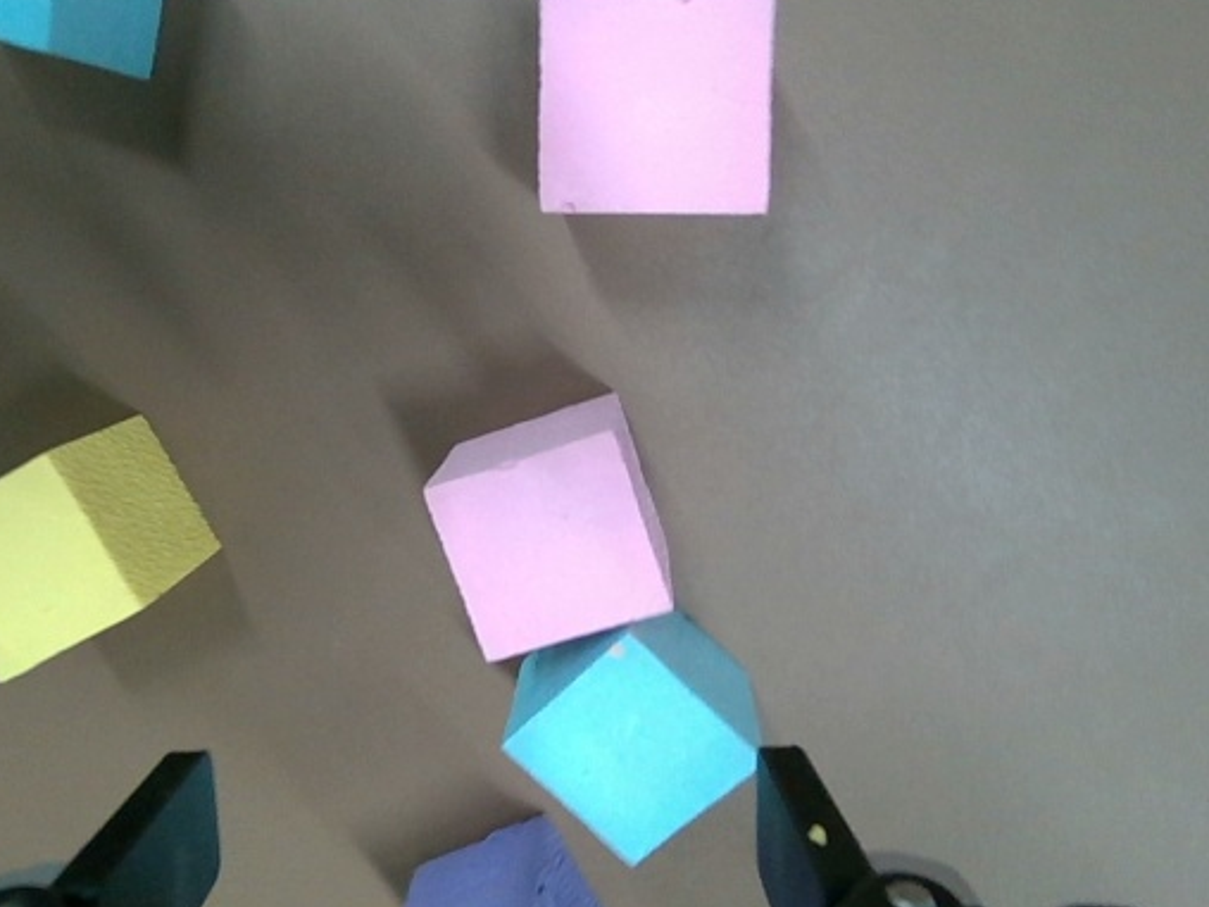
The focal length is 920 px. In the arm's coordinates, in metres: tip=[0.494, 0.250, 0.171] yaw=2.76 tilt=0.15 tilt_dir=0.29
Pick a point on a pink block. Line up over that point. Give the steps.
Pink block: at (550, 527)
Where the gripper would land: (552, 546)
Gap right in the image ≈ 0.000 m
Gap up in the image ≈ 0.005 m
Image right, in the arm's axes = (cos(yaw), sin(yaw)) = (cos(2.76), sin(2.76)) = (-0.928, 0.372)
Image up, in the arm's axes = (-sin(yaw), cos(yaw)) = (-0.372, -0.928)
Move = gap right · image right + gap up · image up = 0.000 · (-0.928, 0.372) + 0.005 · (-0.372, -0.928) = (-0.002, -0.005) m
New position = tip + move = (0.494, 0.250) + (-0.002, -0.005) = (0.492, 0.245) m
Length of the move = √((-0.002)² + (-0.005)²) = 0.005 m
Lined up already (within 0.02 m)? 0.005 < 0.02, so yes
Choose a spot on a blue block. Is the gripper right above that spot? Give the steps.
Blue block: at (627, 736)
Where the gripper would land: (552, 546)
Gap right in the image ≈ 0.022 m
Gap up in the image ≈ -0.063 m
Image right, in the arm's axes = (cos(yaw), sin(yaw)) = (cos(2.76), sin(2.76)) = (-0.928, 0.372)
Image up, in the arm's axes = (-sin(yaw), cos(yaw)) = (-0.372, -0.928)
Move = gap right · image right + gap up · image up = 0.022 · (-0.928, 0.372) + (-0.063) · (-0.372, -0.928) = (0.003, 0.067) m
New position = tip + move = (0.494, 0.250) + (0.003, 0.067) = (0.497, 0.317) m
Length of the move = √(0.003² + 0.067²) = 0.067 m
Lined up (within 0.02 m)? 0.067 ≥ 0.02, so no
